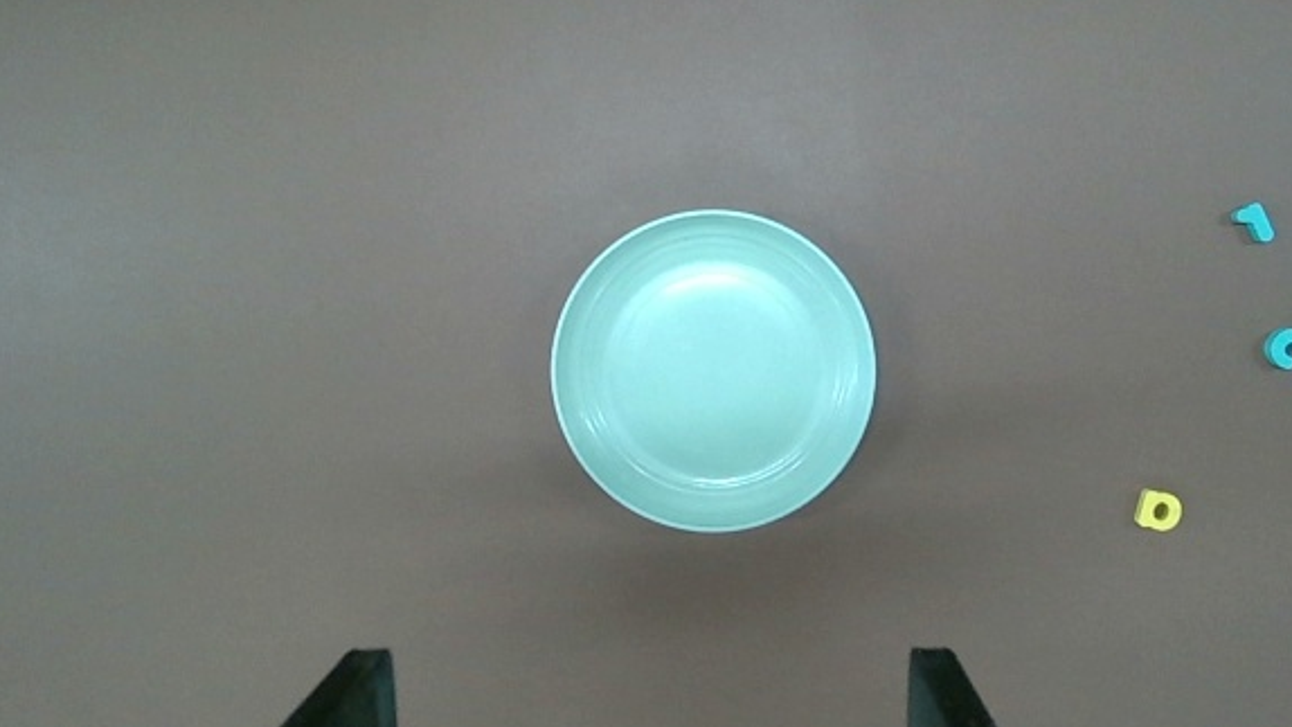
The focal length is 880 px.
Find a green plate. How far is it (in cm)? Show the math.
Position in the image: (714, 361)
Endpoints: (552, 370), (874, 370)
Size in pixels = 874 − 552 = 322 px
Actual size ≈ 19.6 cm
Depth = focal length × actual size / size in pixels = 880 × 19.6 / 322 = 53.6 cm
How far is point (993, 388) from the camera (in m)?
0.551
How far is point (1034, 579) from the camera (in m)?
0.560
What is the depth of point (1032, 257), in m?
0.544
